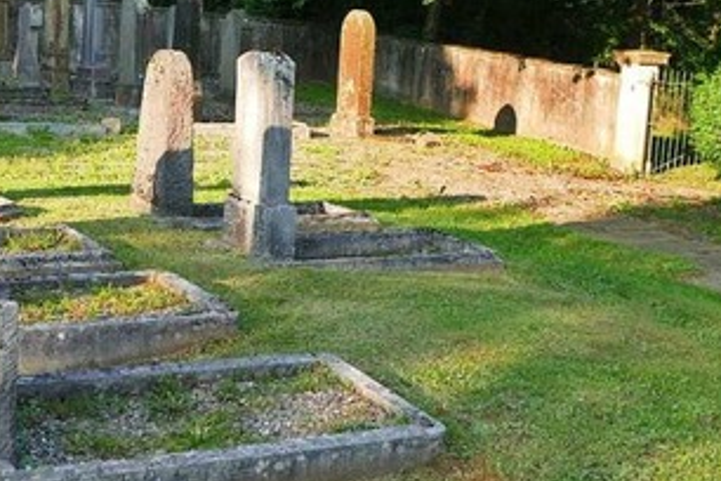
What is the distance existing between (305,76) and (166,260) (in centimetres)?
1961

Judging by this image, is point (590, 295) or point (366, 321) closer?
point (366, 321)

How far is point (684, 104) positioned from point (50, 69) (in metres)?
10.6

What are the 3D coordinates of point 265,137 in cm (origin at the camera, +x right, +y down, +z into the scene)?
(-78, -84, 1001)

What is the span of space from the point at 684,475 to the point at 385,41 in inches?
819

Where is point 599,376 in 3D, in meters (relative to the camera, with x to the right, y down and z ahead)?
(1.37, 0.78, 7.17)

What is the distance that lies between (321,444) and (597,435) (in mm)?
1506

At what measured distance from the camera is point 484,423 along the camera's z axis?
636cm

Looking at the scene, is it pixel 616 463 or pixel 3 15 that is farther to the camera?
pixel 3 15

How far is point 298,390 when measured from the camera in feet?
21.9

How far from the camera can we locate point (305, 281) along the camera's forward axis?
30.2ft

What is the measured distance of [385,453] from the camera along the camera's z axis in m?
5.70

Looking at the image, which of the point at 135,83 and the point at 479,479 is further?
the point at 135,83

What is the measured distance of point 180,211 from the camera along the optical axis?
11268 mm

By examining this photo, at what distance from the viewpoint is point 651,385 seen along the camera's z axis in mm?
7075

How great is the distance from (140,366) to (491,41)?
900 inches

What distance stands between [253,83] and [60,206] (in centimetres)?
258

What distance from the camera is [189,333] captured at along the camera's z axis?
7.50 m

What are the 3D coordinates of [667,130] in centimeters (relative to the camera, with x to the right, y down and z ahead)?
(408, -146, 1647)

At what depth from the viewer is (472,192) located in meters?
14.3

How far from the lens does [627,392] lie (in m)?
6.92

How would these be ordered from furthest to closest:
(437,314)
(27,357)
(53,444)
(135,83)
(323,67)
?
1. (323,67)
2. (135,83)
3. (437,314)
4. (27,357)
5. (53,444)

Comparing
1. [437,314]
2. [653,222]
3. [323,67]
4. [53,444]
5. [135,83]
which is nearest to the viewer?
[53,444]
